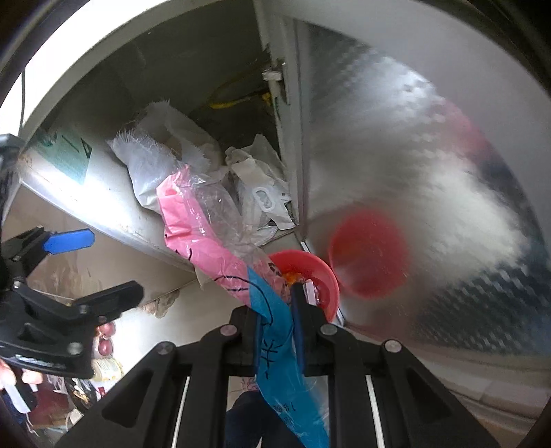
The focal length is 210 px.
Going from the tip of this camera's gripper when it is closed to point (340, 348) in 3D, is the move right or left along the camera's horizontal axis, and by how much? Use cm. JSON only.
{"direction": "right", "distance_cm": 2.3}

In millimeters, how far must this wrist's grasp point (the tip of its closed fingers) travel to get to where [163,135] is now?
354

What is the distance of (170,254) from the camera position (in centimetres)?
45.0

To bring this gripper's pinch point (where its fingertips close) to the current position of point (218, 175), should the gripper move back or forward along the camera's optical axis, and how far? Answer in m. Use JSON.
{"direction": "forward", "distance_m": 0.263}

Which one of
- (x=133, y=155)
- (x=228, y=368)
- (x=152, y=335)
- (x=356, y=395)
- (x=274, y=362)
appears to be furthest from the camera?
(x=152, y=335)

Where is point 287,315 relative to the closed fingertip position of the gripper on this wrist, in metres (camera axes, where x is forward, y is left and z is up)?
(-0.032, -0.005, -0.004)

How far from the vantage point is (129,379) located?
0.04 meters

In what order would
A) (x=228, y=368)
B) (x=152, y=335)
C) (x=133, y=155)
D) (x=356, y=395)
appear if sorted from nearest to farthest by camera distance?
(x=356, y=395) < (x=228, y=368) < (x=133, y=155) < (x=152, y=335)

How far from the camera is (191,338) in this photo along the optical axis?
0.71 m

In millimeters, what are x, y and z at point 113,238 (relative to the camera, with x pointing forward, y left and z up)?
(273, 262, -9)

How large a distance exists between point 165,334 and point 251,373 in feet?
2.86

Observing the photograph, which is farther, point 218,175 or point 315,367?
point 218,175

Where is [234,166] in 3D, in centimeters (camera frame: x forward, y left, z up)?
(40.8, 8.1, 13.4)

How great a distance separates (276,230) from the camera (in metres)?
0.55

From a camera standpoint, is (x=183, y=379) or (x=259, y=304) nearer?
(x=183, y=379)

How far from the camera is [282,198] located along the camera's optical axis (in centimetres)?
46.3

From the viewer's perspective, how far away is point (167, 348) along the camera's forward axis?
6.3 centimetres

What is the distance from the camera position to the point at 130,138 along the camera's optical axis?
27.6 cm

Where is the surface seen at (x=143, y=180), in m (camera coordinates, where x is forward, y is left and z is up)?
(0.320, 0.234, 0.095)

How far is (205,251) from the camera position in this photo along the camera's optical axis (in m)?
0.09

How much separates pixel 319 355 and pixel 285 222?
45.7cm

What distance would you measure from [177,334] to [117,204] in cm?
63.2

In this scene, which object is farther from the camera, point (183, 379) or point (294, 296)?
point (294, 296)

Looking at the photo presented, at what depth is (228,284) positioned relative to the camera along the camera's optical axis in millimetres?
94

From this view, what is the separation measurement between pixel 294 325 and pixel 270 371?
30 mm

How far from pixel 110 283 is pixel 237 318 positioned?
545 millimetres

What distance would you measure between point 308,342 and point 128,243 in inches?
14.18
